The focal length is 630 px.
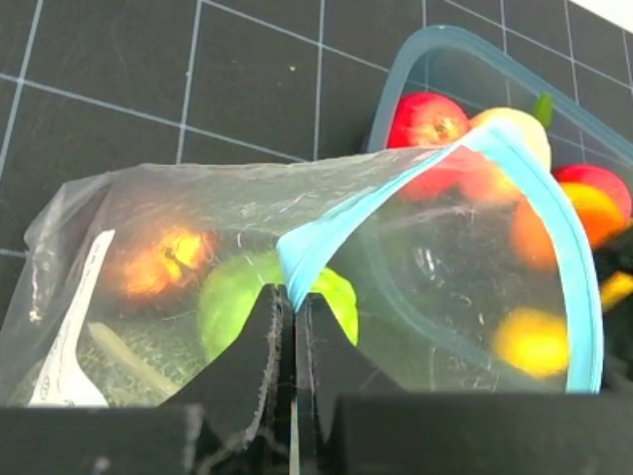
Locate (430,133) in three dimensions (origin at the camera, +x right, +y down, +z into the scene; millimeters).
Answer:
(80, -73, 440)

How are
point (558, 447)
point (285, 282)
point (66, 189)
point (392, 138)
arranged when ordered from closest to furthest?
point (558, 447) < point (285, 282) < point (66, 189) < point (392, 138)

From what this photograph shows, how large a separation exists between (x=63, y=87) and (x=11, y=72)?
1.18 inches

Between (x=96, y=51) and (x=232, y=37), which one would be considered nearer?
(x=96, y=51)

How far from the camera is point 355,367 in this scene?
99mm

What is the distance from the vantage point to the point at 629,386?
397 millimetres

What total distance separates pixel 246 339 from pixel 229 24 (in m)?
0.402

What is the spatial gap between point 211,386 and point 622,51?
80.6cm

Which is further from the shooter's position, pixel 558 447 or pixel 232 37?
pixel 232 37

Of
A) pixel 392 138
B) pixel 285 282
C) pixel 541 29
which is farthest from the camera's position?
pixel 541 29

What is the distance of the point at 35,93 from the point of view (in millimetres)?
380

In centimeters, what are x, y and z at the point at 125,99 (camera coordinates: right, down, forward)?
(-12.6, -9.0, 40.9)

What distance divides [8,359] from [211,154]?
183 mm

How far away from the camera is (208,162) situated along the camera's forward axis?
0.428 meters

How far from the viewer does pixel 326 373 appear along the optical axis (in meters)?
0.095

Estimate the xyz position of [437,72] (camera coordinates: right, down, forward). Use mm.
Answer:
(93, -127, 483)

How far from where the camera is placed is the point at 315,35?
0.509 m

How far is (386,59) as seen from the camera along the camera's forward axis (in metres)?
0.543

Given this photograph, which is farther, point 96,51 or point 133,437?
point 96,51

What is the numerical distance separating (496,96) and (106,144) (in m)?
0.315

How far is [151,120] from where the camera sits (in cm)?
41.4

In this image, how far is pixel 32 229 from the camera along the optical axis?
1.170 ft

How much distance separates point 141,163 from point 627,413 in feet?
1.288
